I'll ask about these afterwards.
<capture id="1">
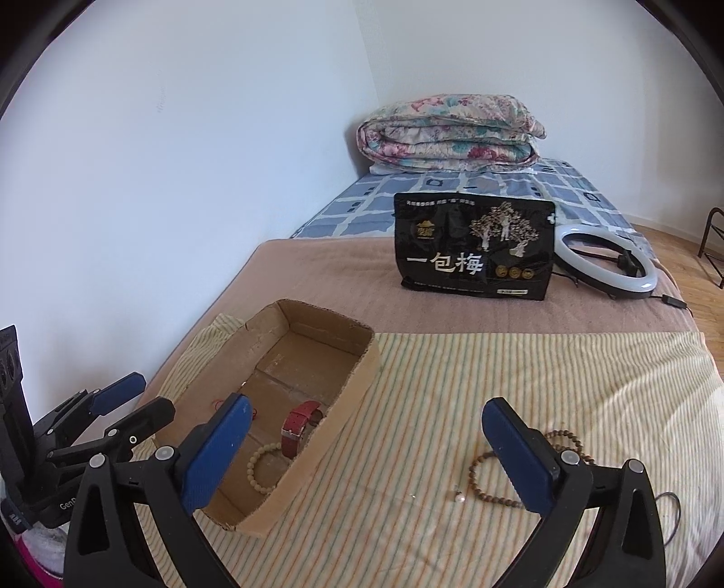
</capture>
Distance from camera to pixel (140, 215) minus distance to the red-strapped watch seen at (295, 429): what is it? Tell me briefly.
It's 12.3 cm deeper.
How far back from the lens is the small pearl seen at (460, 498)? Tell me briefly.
Somewhere near 20.0 cm.
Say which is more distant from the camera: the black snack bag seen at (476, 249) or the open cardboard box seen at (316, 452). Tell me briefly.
The black snack bag lies farther out.
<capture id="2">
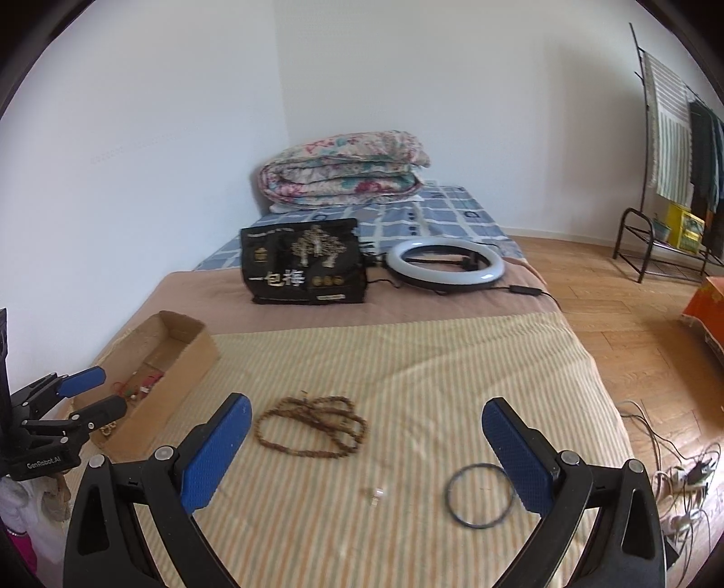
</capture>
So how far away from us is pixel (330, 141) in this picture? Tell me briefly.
It's roughly 101.8 cm from the lens.
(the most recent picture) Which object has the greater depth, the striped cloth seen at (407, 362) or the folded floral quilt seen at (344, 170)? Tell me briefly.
The folded floral quilt is the farther one.
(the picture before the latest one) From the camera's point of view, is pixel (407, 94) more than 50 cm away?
yes
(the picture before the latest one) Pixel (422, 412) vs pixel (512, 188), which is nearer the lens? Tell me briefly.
It looks like pixel (422, 412) is nearer.
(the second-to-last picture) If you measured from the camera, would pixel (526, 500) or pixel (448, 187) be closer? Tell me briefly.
Pixel (526, 500) is closest.
